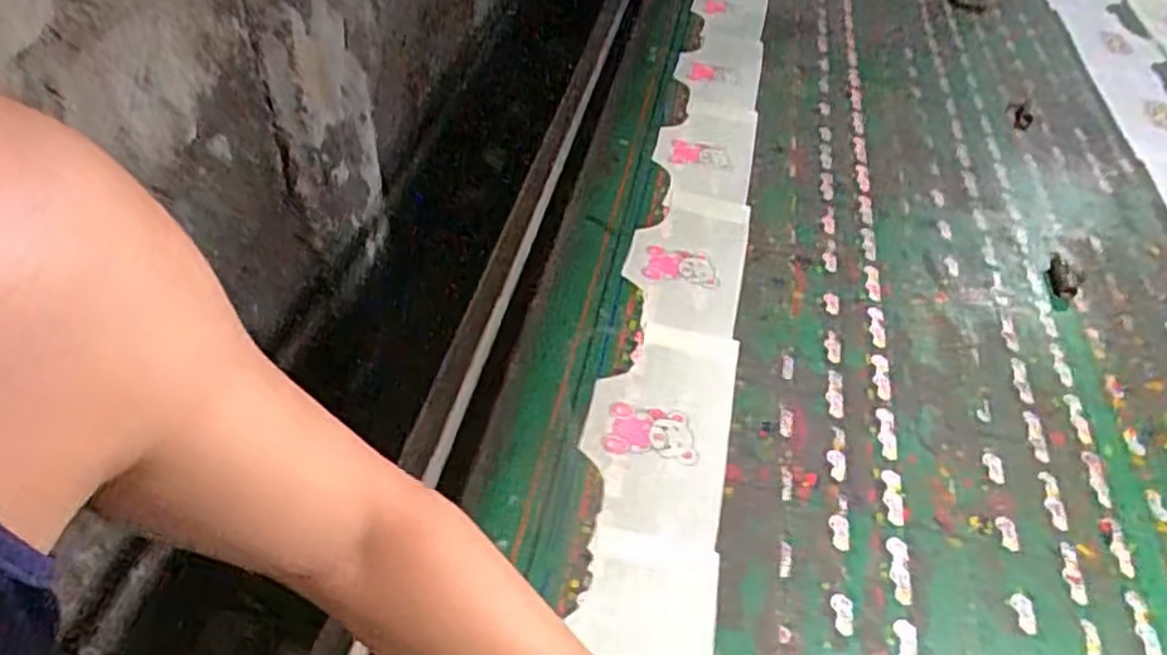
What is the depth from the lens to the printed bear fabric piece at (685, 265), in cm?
95.0
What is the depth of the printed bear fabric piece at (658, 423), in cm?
76.8
